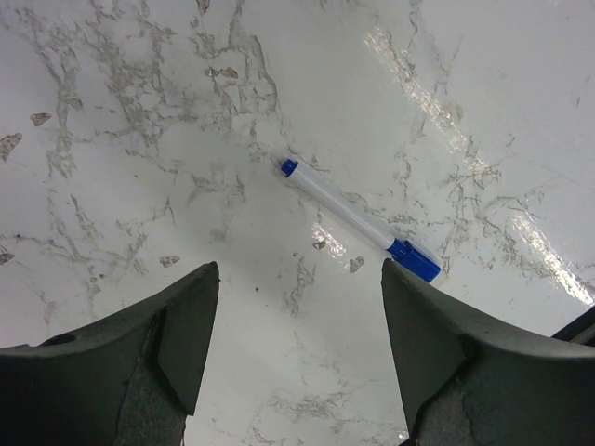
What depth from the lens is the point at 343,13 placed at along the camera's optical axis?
16.2cm

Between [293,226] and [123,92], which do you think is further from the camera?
[293,226]

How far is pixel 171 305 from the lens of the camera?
0.098 metres

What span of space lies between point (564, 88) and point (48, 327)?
1.013ft

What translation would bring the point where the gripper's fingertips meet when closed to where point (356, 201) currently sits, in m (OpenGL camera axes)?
(0.030, 0.031, -0.046)

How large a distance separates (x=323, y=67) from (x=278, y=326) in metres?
0.147

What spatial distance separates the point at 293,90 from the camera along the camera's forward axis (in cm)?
17.2

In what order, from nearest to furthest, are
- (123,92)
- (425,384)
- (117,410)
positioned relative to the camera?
(117,410) → (425,384) → (123,92)

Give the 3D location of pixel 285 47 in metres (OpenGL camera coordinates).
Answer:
(-0.008, 0.080, -0.165)

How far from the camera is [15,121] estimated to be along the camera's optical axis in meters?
0.167

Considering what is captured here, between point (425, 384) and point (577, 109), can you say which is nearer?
point (425, 384)

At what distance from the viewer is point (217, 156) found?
181 mm

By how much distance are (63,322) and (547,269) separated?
29.0 cm

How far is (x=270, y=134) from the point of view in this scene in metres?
0.179

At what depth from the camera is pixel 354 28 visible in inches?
6.48

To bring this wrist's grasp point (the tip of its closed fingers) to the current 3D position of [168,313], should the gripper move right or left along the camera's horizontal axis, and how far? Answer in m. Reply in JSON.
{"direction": "left", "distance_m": 0.033}

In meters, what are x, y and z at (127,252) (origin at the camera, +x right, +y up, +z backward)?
(-0.094, -0.015, -0.196)

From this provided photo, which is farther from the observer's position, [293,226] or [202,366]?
[293,226]

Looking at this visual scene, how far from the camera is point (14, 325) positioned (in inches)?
8.13

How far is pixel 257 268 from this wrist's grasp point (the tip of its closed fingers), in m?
0.062

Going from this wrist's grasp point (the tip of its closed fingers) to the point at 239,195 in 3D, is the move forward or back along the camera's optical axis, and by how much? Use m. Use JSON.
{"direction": "forward", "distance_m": 0.040}

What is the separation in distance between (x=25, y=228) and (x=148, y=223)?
0.204ft

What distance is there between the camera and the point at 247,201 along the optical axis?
191mm

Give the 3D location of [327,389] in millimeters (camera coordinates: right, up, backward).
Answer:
(17, -111, -244)

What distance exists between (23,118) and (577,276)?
1.043 ft

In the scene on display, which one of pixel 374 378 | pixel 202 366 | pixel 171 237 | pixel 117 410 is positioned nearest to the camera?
pixel 117 410

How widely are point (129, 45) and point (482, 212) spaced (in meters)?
0.197
